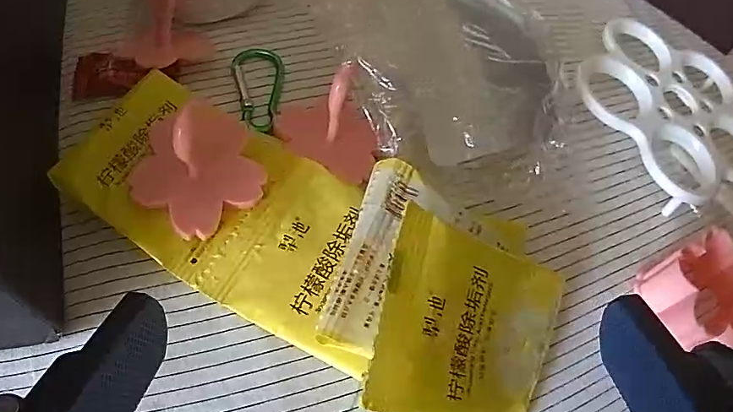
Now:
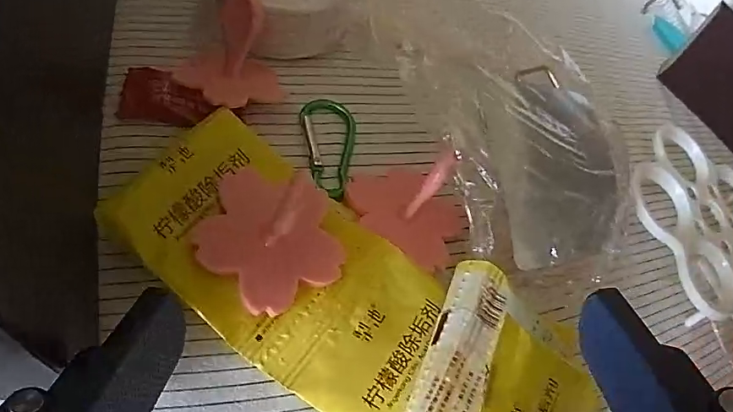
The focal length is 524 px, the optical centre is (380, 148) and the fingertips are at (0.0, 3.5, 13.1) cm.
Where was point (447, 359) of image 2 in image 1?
[355, 253]
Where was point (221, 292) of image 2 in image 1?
[157, 224]
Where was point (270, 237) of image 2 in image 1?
[193, 169]
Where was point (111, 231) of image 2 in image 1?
[65, 191]
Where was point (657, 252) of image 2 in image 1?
[619, 144]
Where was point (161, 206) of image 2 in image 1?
[102, 160]
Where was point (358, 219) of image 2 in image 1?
[285, 145]
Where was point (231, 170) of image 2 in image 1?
[159, 119]
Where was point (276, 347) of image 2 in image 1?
[209, 267]
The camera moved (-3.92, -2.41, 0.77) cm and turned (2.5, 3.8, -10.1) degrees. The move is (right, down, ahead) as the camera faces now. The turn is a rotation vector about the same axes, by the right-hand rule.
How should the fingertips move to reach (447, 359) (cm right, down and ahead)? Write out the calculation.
Match in image 1: (355, 253)
Lens distortion: small
Without the rotation = (355, 253) rotated by (-2.5, -3.8, 10.1) degrees = (299, 268)
Disparity in x = 299 - 447 = -148 px
Pixels from centre = 299 - 380 = -81 px
Depth = (focal length · move right - pixels from centre · move ahead) / disparity = (524 · (-3.92) - (-81) · 0.77) / (-148) = (-2054.08 - (-62.37)) / (-148) = -1991.71 / (-148) = 13.5 cm
Right of the camera ≈ 1.8 cm
Down from the camera ≈ 5.8 cm
Offset = (right, down, depth) - fingertips = (1.8, 5.8, 13.5) - (0.0, 3.5, 13.1) = (1.8, 2.3, 0.4) cm
Would the fingertips close on that exact spot? no
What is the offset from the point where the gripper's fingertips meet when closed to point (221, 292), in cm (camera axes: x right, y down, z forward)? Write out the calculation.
Match in image 1: (157, 224)
Lens distortion: too large to triangulate
Estimated depth ≈ 14.1 cm
Right of the camera ≈ -4.5 cm
Down from the camera ≈ 4.1 cm
Offset = (right, down, depth) - fingertips = (-4.5, 4.1, 14.1) - (0.0, 3.5, 13.1) = (-4.5, 0.6, 1.0) cm
Would the fingertips close on that exact spot? maybe
